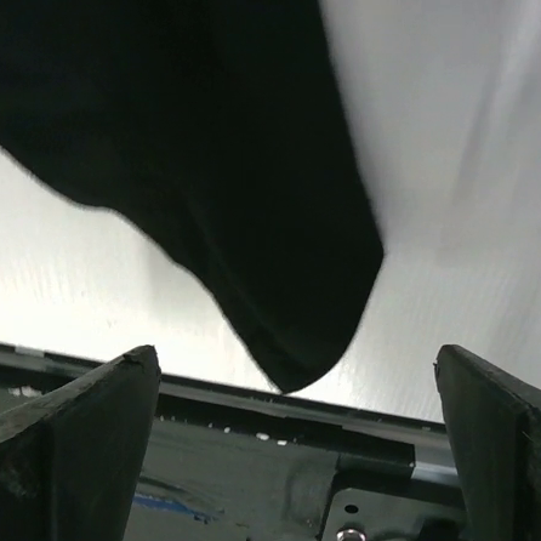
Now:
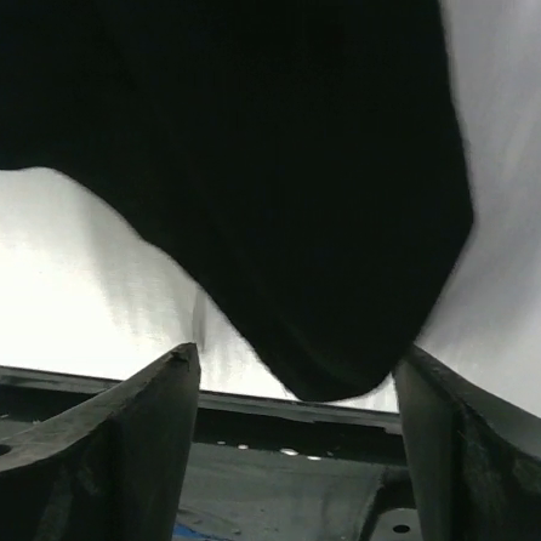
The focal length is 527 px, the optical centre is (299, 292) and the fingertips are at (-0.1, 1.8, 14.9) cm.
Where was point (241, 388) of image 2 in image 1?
[242, 381]
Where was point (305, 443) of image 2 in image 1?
[276, 430]
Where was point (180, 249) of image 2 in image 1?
[199, 270]
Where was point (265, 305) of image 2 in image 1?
[245, 314]
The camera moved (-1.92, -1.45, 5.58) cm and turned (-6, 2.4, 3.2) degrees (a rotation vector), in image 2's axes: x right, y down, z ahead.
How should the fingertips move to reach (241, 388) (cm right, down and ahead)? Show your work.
In image 1: (242, 381)
Lens distortion: small
Without the rotation = (242, 381) rotated by (6, -2.4, -3.2) degrees = (224, 329)
Shift in y = 329 − 388 = -59 px
Pixels from centre = 329 − 292 = 37 px
Depth = (focal length × move down − pixels from centre × move ahead) / shift = (527 × (-1.45) − 37 × 5.58) / (-59) = (-764.15 − 206.46) / (-59) = -970.61 / (-59) = 16.5 cm
Right of the camera = (x − centre x) × depth / focal length = (241 − 299) × 16.5 / 527 = -1.8 cm
Down from the camera = (y − centre y) × depth / focal length = (388 − 292) × 16.5 / 527 = 3.0 cm
Offset = (right, down, depth) − fingertips = (-1.8, 3.0, 16.5) − (-0.1, 1.8, 14.9) = (-1.7, 1.2, 1.6) cm
Between the fingers? no
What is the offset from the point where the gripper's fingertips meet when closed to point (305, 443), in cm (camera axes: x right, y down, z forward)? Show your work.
In image 1: (276, 430)
Lens distortion: small
Without the rotation = (276, 430) rotated by (6, -2.4, -3.2) degrees = (261, 374)
Shift in y = 374 − 443 = -69 px
Pixels from centre = 374 − 292 = 82 px
Depth = (focal length × move down − pixels from centre × move ahead) / shift = (527 × (-1.45) − 82 × 5.58) / (-69) = (-764.15 − 457.56) / (-69) = -1221.71 / (-69) = 17.7 cm
Right of the camera = (x − centre x) × depth / focal length = (305 − 299) × 17.7 / 527 = 0.2 cm
Down from the camera = (y − centre y) × depth / focal length = (443 − 292) × 17.7 / 527 = 5.1 cm
Offset = (right, down, depth) − fingertips = (0.2, 5.1, 17.7) − (-0.1, 1.8, 14.9) = (0.3, 3.3, 2.8) cm
Between the fingers? no
